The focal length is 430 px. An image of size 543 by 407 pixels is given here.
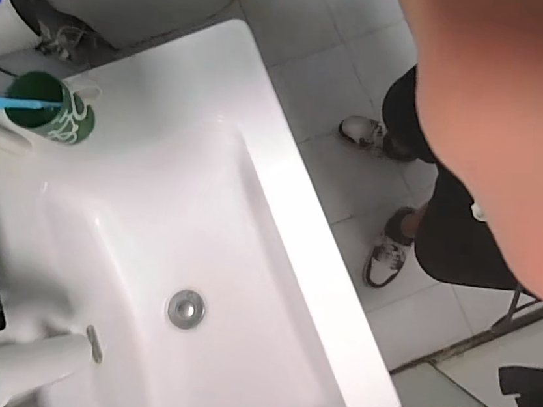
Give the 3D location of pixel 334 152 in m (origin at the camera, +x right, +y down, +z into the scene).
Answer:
(0.208, -0.169, 1.387)

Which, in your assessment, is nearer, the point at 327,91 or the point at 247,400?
the point at 247,400

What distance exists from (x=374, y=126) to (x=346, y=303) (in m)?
0.888

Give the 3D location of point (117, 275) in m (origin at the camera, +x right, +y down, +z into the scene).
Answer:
(-0.253, 0.118, 0.732)

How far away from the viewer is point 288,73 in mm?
1376

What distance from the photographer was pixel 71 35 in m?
1.246

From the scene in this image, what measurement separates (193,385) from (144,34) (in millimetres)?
1121

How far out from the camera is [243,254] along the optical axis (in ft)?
2.638

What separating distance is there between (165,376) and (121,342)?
0.088 meters

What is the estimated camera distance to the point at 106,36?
4.467ft

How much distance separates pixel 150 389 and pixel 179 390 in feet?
0.149

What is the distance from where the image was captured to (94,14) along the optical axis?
49.38 inches

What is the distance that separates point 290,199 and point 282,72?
0.827 metres

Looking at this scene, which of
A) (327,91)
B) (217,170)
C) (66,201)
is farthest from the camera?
(327,91)

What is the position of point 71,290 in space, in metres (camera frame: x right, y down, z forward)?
(-0.307, 0.132, 0.690)

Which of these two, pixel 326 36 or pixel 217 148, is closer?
pixel 217 148

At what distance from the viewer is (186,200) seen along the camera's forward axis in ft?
2.522

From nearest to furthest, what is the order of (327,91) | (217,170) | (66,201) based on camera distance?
(66,201), (217,170), (327,91)

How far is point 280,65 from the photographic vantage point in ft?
4.522

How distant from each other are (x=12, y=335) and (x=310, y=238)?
0.437 m

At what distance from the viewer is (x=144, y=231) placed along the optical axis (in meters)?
0.753

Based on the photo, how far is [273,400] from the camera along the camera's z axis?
0.719 meters
